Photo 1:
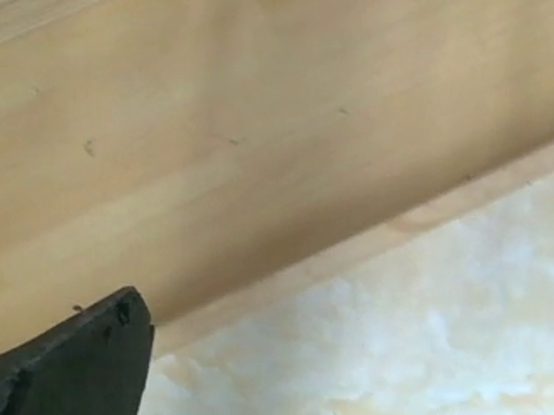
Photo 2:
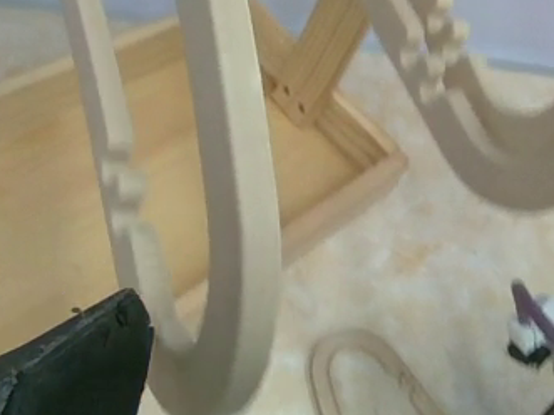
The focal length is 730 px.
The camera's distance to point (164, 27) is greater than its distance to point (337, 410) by 9.6 centimetres.
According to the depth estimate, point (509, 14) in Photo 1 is 46.9 centimetres from the camera.
